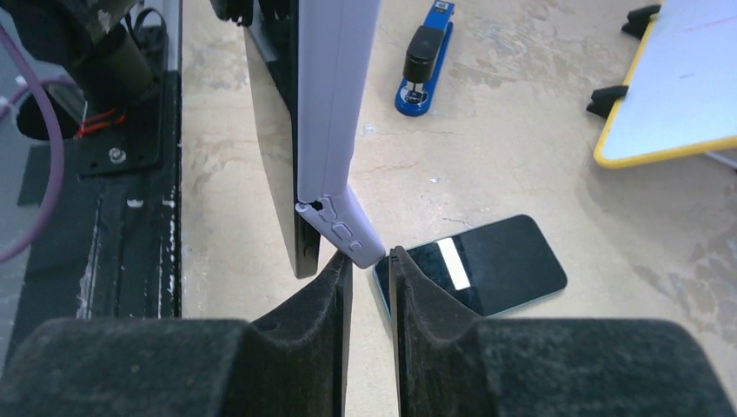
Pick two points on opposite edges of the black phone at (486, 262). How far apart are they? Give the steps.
Physical size ≈ 6.9 cm
Edges: (475, 228), (502, 311)
Apparent size = √((502 - 475)² + (311 - 228)²) = 87 px
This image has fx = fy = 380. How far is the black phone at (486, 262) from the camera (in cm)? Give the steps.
Distance from the camera = focal length × physical size / apparent size = 380 × 6.9 / 87 = 30.1 cm
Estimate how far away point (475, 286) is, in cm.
29.1
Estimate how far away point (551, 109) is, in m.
0.39
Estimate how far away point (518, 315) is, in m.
0.29
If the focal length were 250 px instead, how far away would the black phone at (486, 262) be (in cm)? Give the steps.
Distance from the camera = focal length × physical size / apparent size = 250 × 6.9 / 87 = 19.8 cm
